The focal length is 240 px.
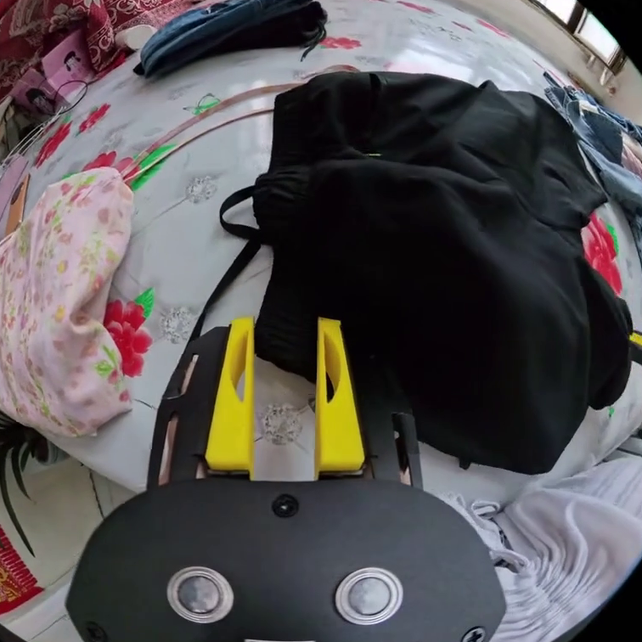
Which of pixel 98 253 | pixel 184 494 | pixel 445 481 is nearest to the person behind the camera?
pixel 184 494

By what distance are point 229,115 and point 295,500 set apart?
0.380 m

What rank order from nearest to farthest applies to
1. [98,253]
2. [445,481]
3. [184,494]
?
[184,494], [98,253], [445,481]

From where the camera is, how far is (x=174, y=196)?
214mm

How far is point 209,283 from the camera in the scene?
0.678ft

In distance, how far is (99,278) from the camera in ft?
0.491

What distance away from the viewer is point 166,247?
20.9cm

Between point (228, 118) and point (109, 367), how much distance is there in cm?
32.7

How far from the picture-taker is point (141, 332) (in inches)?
7.82

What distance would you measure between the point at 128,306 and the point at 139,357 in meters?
0.058

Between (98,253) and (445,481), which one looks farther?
(445,481)

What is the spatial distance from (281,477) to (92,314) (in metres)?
0.248

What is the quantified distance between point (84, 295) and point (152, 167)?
0.197 metres

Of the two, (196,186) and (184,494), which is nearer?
(184,494)

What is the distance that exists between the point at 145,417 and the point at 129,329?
0.311 ft

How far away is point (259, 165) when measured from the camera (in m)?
0.221

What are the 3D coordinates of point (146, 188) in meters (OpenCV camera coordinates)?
(-0.210, -0.167, 0.214)

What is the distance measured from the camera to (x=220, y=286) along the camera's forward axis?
8.01 inches

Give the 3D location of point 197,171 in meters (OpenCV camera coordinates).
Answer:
(-0.138, -0.174, 0.218)

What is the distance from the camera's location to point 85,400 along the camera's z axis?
141 millimetres

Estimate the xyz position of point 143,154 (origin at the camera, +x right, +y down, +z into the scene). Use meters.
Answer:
(-0.233, -0.230, 0.214)

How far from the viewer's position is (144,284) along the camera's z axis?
0.670 ft
